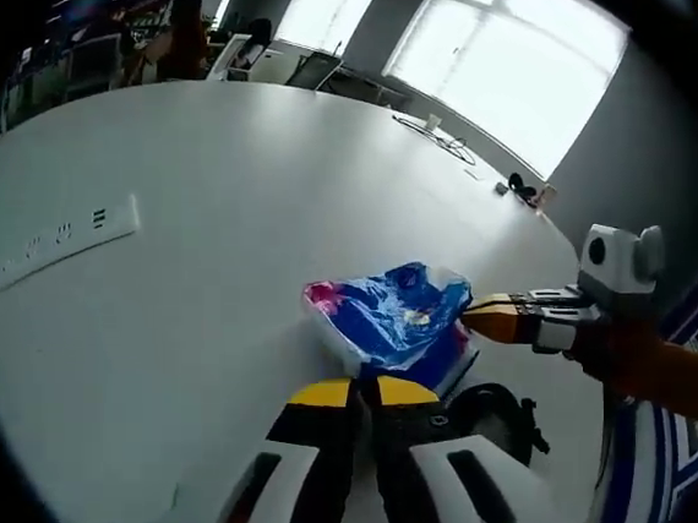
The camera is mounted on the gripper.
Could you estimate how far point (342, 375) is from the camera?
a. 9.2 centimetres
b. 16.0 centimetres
b
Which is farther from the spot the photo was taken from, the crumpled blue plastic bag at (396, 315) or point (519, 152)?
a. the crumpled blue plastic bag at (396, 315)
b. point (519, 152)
b
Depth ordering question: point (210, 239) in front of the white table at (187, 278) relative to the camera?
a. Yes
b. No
b
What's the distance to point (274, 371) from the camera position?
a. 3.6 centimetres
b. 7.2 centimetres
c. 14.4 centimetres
c
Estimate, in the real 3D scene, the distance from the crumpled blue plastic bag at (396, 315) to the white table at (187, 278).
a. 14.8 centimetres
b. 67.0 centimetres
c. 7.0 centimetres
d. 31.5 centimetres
a
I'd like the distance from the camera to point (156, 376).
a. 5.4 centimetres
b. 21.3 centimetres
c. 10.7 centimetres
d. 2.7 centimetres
c
